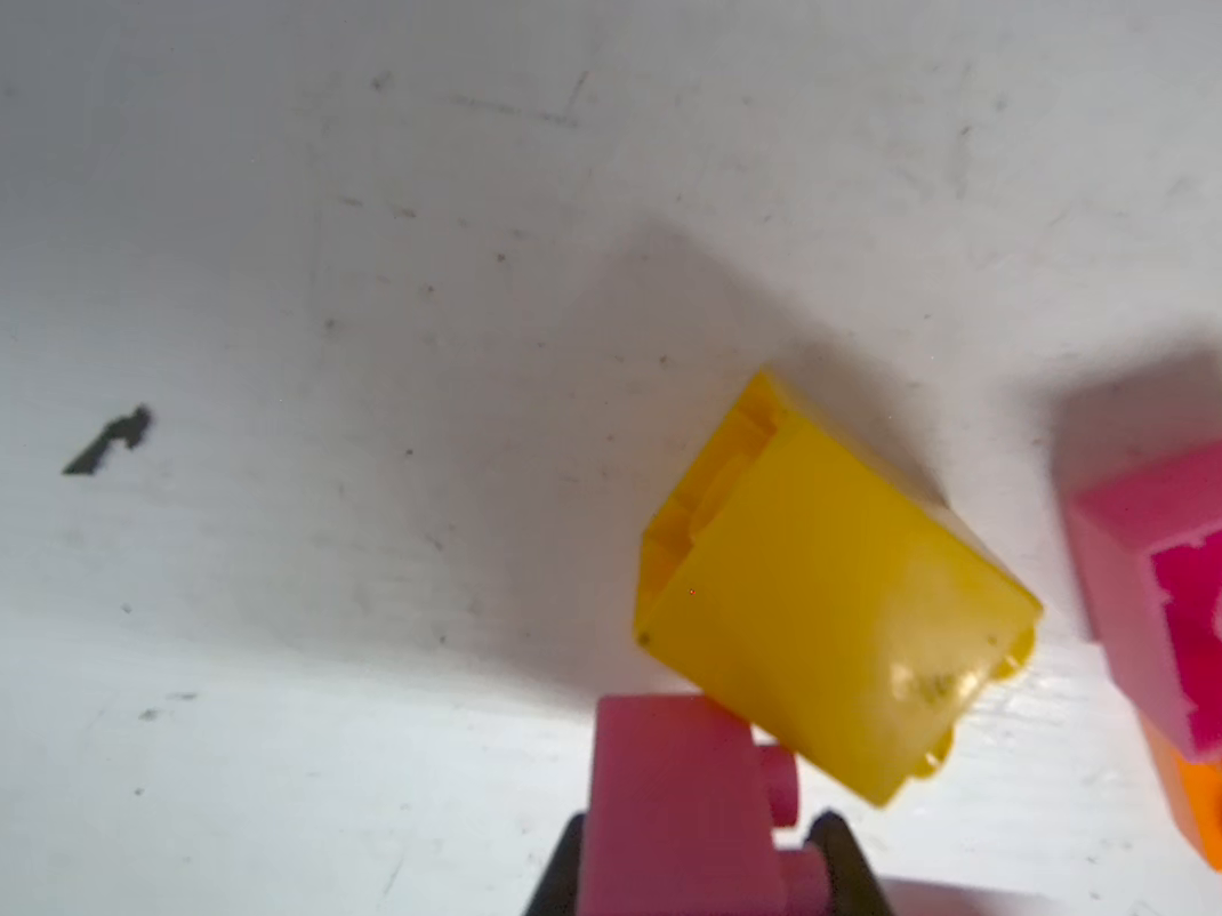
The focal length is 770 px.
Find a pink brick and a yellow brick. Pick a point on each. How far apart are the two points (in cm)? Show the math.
Pink brick: pixel (676, 882), depth ~ 7.4 cm
Yellow brick: pixel (830, 588), depth ~ 9.0 cm
Offset across the image ~ 2.9 cm
Depth offset = 9.0 - 7.4 = 1.6 cm
Total distance = sqrt(offset across the image**2 + depth offset**2) = sqrt(2.9**2 + 1.6**2) = 3.3 cm
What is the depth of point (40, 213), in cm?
10.7
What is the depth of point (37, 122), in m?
0.10
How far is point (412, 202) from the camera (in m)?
0.11
